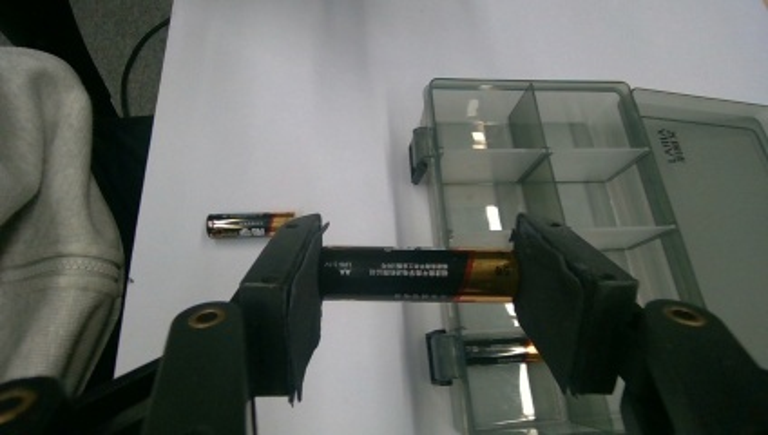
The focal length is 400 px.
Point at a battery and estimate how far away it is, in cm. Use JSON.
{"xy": [366, 274], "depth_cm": 8.4}
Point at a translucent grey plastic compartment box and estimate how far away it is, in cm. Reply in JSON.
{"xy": [636, 164], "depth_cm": 24.1}
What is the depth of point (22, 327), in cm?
21.8
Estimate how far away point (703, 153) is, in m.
0.275
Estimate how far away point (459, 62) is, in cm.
29.5
